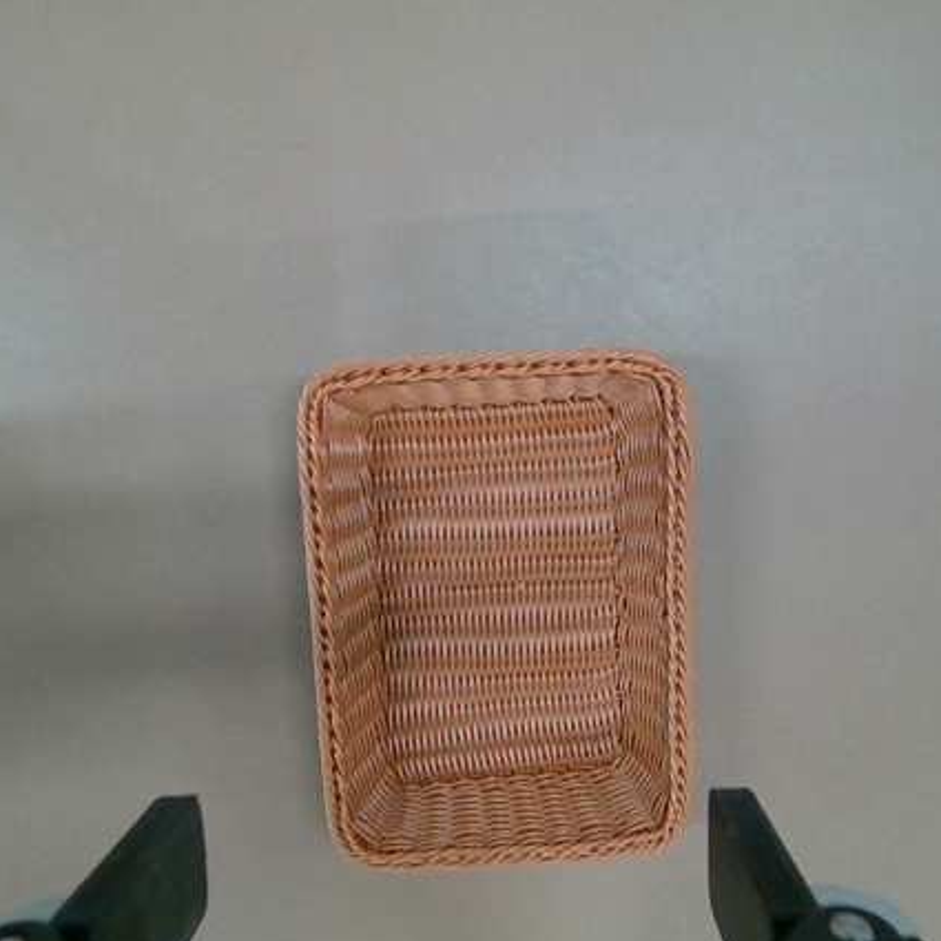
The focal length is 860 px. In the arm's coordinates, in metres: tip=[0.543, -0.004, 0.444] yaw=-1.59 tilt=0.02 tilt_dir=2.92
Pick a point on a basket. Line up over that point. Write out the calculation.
Basket: at (499, 603)
Where the gripper would land: (495, 495)
Error right in the image ≈ 0.001 m
Error up in the image ≈ -0.076 m
Image right, in the arm's axes = (cos(yaw), sin(yaw)) = (cos(-1.59), sin(-1.59)) = (-0.019, -1.000)
Image up, in the arm's axes = (-sin(yaw), cos(yaw)) = (1.000, -0.019)
Move = error right * image right + error up * image up = 0.001 * (-0.019, -1.000) + (-0.076) * (1.000, -0.019) = (-0.076, 0.000) m
New position = tip + move = (0.543, -0.004) + (-0.076, 0.000) = (0.467, -0.004) m
Length of the move = sqrt((-0.076)^2 + 0.000^2) = 0.076 m
Already lined up (within 0.02 m)? 0.076 >= 0.02, so no
